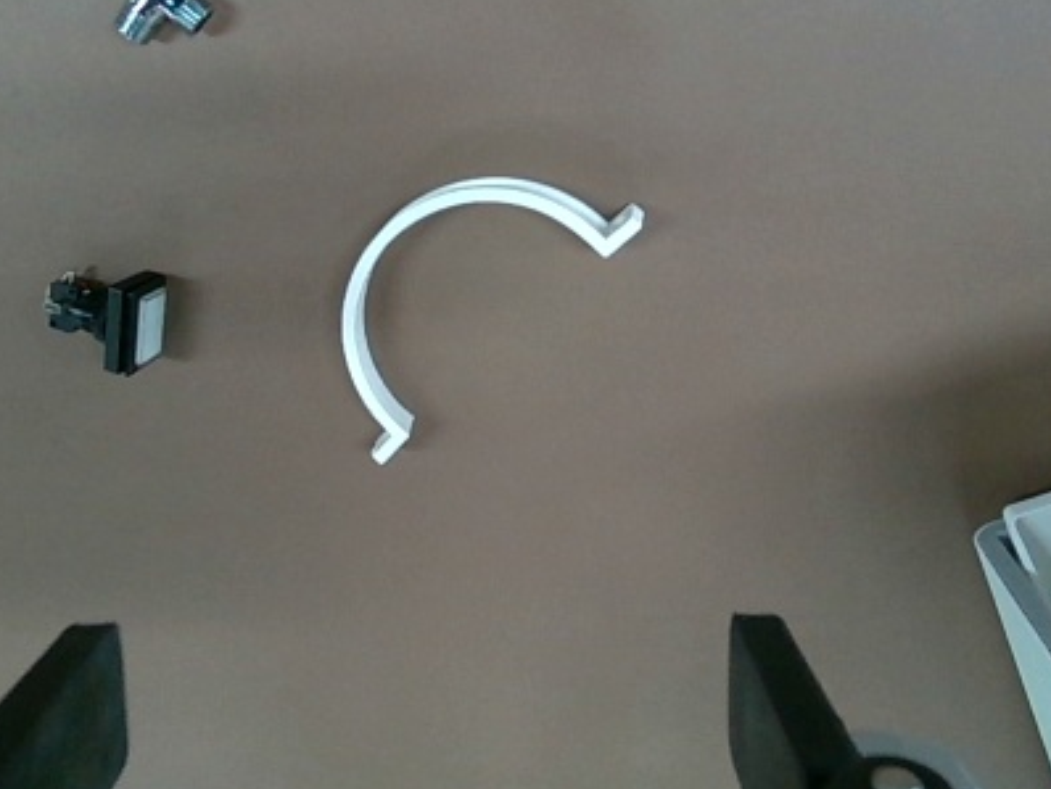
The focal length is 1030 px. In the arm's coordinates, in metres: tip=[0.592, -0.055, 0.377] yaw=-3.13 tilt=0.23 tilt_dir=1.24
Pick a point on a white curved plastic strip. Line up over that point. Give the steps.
White curved plastic strip: pixel (603, 233)
Going straight down, the gripper lands at: (534, 146)
Gap right in the picture ≈ 0.035 m
Gap up in the picture ≈ -0.043 m
Picture right, in the arm's axes = (cos(yaw), sin(yaw)) = (cos(-3.13), sin(-3.13)) = (-1.000, -0.012)
Picture up, in the arm's axes = (-sin(yaw), cos(yaw)) = (0.012, -1.000)
Move = gap right × picture right + gap up × picture up = 0.035 × (-1.000, -0.012) + (-0.043) × (0.012, -1.000) = (-0.036, 0.043) m
Goal = tip + move = (0.592, -0.055) + (-0.036, 0.043) = (0.556, -0.012) m
Length of the move = √((-0.036)² + 0.043²) = 0.056 m
Lined up before the move (within 0.02 m)? 0.056 ≥ 0.02, so no
